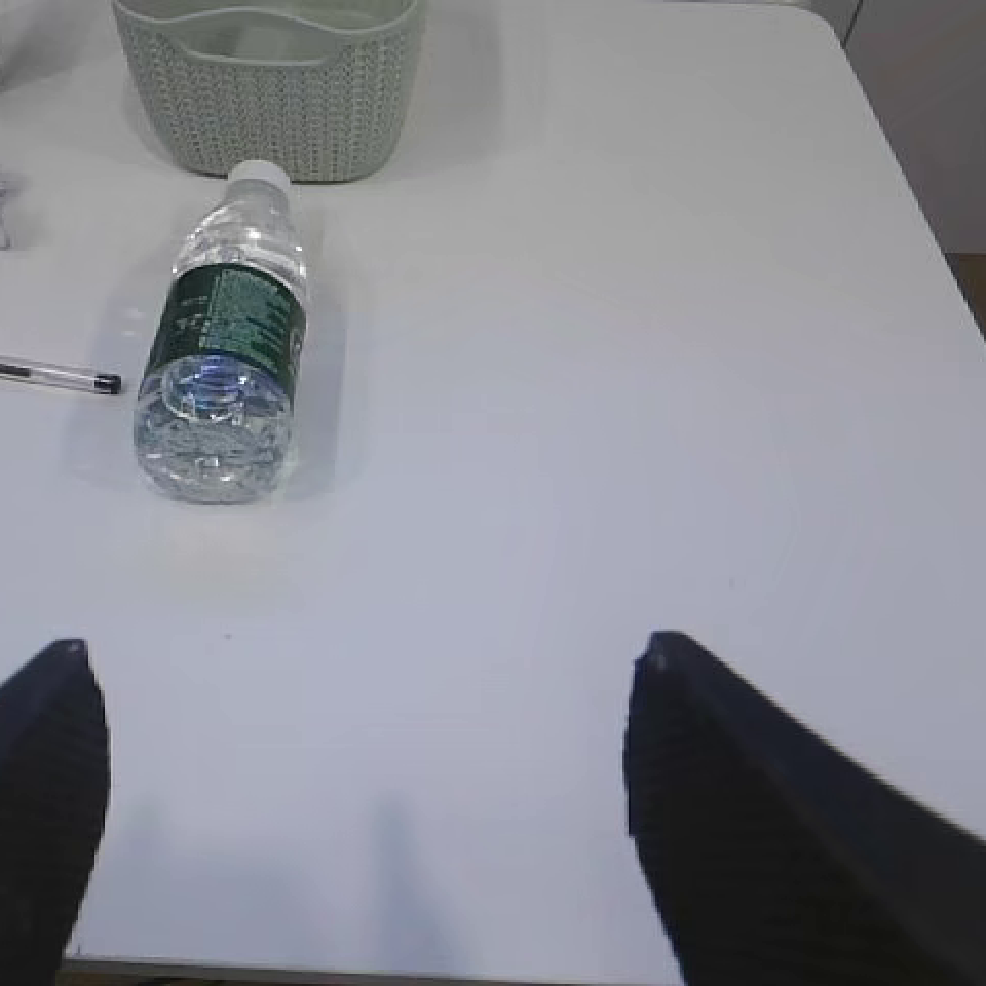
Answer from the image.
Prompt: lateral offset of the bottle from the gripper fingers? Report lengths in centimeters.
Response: left 5.0 centimetres

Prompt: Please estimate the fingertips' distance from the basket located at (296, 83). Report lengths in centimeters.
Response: 41.4 centimetres

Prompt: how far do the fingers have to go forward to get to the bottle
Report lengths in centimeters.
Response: 24.9 centimetres

